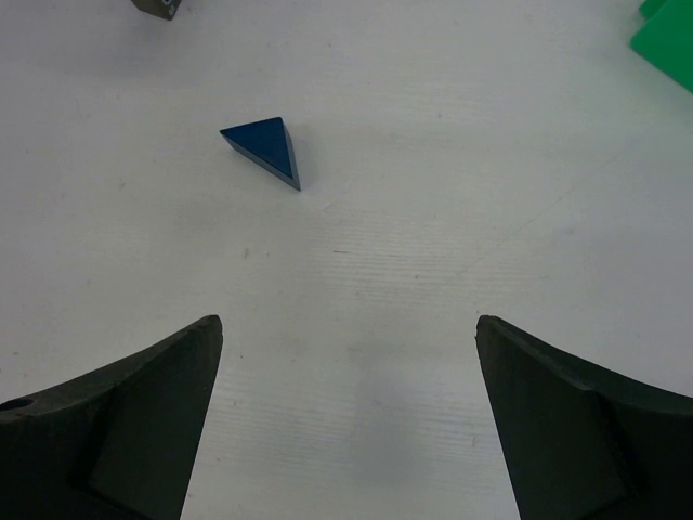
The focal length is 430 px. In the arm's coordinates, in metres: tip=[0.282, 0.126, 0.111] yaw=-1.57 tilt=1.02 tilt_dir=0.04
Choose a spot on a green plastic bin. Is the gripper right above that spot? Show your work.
Green plastic bin: at (665, 39)
Spot straight below the gripper: (366, 321)
Error right in the image ~ 0.188 m
Error up in the image ~ 0.173 m
Image right, in the arm's axes = (cos(yaw), sin(yaw)) = (cos(-1.57), sin(-1.57)) = (0.001, -1.000)
Image up, in the arm's axes = (-sin(yaw), cos(yaw)) = (1.000, 0.001)
Move = error right * image right + error up * image up = 0.188 * (0.001, -1.000) + 0.173 * (1.000, 0.001) = (0.173, -0.188) m
New position = tip + move = (0.282, 0.126) + (0.173, -0.188) = (0.455, -0.062) m
Length of the move = sqrt(0.173**2 + (-0.188)**2) = 0.255 m
Lined up (within 0.02 m)? 0.255 >= 0.02, so no
